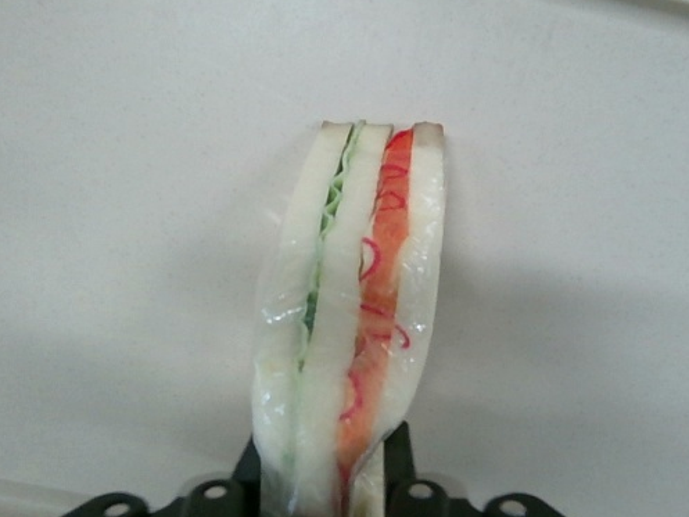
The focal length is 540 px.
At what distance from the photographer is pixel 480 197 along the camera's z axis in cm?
20.8

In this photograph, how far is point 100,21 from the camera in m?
0.206

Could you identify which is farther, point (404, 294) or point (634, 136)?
point (634, 136)

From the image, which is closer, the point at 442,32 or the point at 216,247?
the point at 442,32

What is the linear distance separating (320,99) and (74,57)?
0.093m

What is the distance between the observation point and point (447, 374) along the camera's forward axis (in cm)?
22.2

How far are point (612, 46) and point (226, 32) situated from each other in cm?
14.3

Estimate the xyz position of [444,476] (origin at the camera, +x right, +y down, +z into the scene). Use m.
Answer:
(0.044, 0.096, 0.231)

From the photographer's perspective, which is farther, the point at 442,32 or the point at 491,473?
the point at 491,473

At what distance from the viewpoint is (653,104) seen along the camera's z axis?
0.198 m

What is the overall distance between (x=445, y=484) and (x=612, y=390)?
8.2 cm

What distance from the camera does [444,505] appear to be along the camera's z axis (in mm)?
110

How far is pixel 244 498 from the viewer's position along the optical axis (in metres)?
0.117

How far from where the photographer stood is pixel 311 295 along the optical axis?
0.147 meters

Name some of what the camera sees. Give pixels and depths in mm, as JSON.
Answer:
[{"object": "tray", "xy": [620, 214], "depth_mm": 205}, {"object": "wrapped sandwich", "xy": [351, 326], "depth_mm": 143}]

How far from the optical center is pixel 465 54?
199 mm

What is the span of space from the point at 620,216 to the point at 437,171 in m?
0.087

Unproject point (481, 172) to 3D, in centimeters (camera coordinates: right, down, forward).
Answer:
(5.3, -3.3, 20.6)
